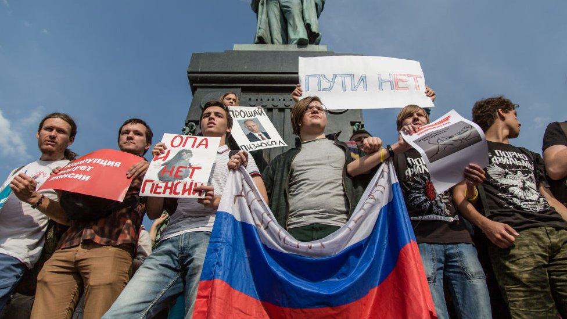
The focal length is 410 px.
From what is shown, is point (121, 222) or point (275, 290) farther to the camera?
point (121, 222)

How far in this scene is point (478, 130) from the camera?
2.84m

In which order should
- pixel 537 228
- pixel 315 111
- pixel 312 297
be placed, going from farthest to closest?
pixel 315 111, pixel 537 228, pixel 312 297

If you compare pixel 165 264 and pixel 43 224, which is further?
pixel 43 224

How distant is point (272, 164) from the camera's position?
3287 mm

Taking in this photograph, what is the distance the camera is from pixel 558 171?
3.11 m

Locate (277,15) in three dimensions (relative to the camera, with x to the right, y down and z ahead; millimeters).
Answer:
(-104, -2710, 7809)

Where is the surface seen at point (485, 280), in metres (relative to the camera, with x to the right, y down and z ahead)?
(1.37, 0.82, 2.79)

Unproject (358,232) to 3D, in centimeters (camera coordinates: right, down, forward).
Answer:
(47, 45, 258)

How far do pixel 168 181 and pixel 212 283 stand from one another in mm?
872

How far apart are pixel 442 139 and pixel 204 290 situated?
1.83 meters

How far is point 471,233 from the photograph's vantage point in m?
3.10

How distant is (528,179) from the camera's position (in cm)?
305

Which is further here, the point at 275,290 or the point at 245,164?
the point at 245,164

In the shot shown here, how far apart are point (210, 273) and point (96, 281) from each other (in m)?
0.83

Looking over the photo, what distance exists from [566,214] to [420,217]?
1.14 meters

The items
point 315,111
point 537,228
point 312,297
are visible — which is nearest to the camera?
point 312,297

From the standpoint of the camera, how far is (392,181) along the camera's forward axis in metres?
2.76

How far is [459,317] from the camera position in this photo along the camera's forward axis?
103 inches

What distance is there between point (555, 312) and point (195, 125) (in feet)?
13.3

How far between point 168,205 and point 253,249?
2.77 ft

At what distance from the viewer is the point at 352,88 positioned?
14.4ft

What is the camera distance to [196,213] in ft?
9.49
